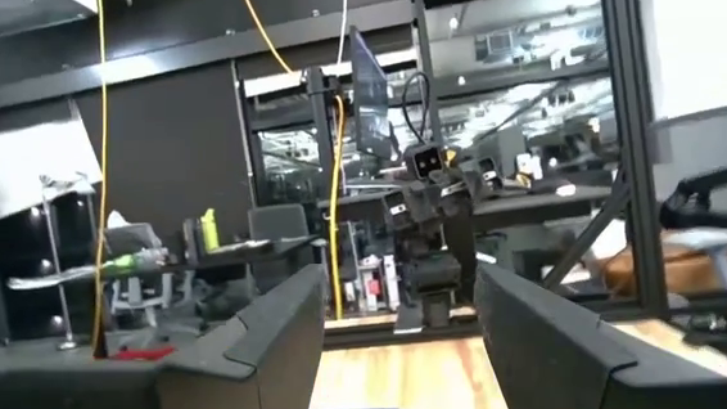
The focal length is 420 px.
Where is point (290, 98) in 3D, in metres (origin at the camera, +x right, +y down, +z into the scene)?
(-0.515, -0.744, 2.926)

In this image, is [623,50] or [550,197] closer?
[623,50]

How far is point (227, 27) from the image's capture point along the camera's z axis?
9.238 ft

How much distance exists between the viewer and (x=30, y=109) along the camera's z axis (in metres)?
2.950

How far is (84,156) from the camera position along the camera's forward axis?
2966 mm

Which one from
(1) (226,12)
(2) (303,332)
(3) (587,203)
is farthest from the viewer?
(1) (226,12)

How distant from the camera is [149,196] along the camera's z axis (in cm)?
297.0

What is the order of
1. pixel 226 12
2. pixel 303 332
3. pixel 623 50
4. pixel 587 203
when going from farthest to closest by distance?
pixel 226 12, pixel 587 203, pixel 623 50, pixel 303 332

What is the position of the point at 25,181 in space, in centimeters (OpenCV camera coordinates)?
(-250.9, -16.6, 298.4)

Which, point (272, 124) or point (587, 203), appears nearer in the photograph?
point (587, 203)

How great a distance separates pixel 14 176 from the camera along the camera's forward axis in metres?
2.982

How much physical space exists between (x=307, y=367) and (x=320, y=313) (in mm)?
13

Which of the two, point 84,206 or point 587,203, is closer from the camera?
point 587,203

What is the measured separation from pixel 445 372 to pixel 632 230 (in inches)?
16.64

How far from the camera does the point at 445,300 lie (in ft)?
2.545

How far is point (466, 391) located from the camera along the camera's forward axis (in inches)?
22.30

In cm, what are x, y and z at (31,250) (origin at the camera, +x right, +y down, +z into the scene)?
(-250.0, 34.4, 302.4)

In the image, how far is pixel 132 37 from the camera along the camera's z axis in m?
2.851

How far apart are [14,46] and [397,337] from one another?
3600mm

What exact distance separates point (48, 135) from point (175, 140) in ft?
3.170

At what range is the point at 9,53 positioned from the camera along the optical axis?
2903 mm

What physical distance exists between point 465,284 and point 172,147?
2.676 meters

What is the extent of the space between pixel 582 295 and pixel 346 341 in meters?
0.490
